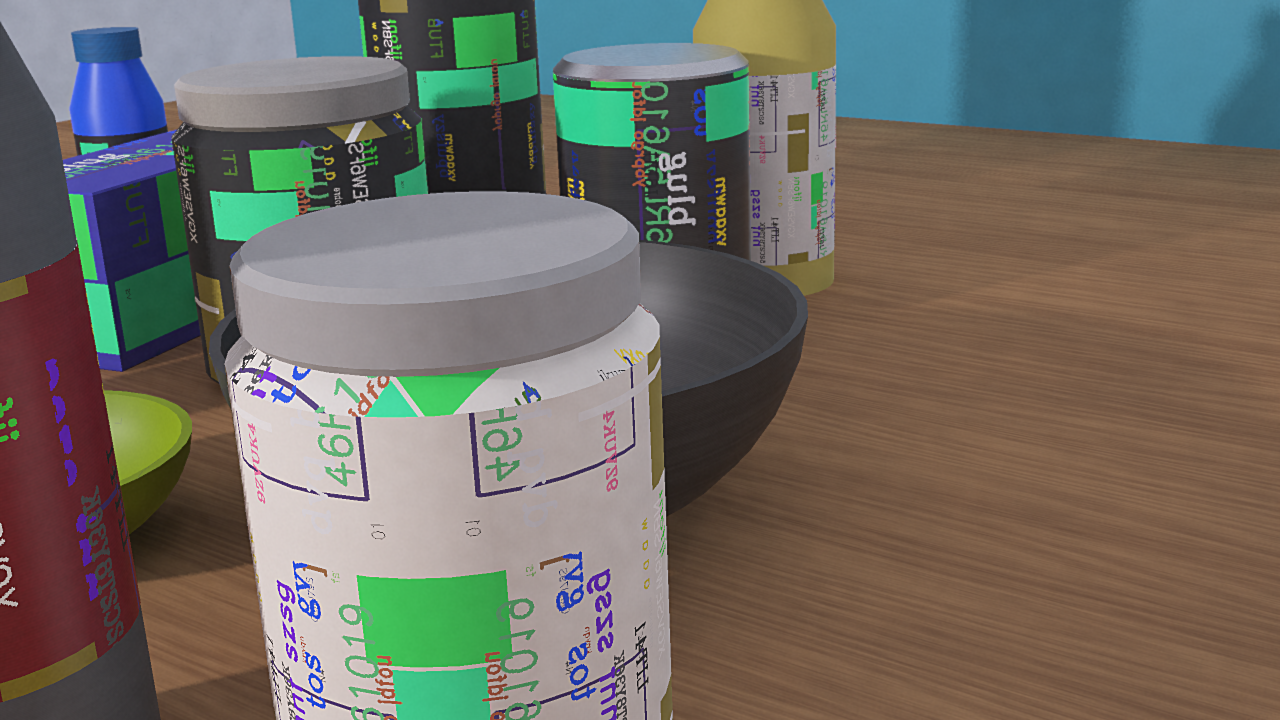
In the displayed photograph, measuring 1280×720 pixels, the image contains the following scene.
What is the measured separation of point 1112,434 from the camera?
449mm

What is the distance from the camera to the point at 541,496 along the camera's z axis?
0.235m

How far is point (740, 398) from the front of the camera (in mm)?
348

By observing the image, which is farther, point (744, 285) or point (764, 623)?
point (744, 285)

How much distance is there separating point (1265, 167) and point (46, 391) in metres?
0.737

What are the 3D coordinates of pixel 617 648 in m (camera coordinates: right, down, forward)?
(-0.004, 0.052, 0.255)

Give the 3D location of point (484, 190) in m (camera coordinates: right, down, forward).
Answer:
(-0.067, -0.073, 0.602)

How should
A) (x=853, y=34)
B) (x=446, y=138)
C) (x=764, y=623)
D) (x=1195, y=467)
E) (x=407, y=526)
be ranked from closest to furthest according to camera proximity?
(x=407, y=526)
(x=764, y=623)
(x=1195, y=467)
(x=446, y=138)
(x=853, y=34)

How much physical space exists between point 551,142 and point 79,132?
1.208 ft

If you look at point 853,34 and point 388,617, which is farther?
point 853,34

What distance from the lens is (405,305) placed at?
22.2 centimetres

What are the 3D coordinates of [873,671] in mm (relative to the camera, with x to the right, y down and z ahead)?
(54, 72, 324)

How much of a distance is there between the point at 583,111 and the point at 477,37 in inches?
3.83

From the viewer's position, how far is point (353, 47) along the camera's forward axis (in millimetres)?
1285

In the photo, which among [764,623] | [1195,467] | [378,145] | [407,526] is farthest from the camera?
[378,145]

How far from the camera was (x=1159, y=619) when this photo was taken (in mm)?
341

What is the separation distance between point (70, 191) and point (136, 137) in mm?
146

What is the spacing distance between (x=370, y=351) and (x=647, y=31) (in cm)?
90.6

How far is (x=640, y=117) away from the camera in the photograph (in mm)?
500

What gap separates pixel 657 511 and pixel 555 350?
45 mm

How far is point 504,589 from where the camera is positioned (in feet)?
0.778

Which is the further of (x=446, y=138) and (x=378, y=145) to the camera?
(x=446, y=138)

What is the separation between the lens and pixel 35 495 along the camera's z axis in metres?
0.247
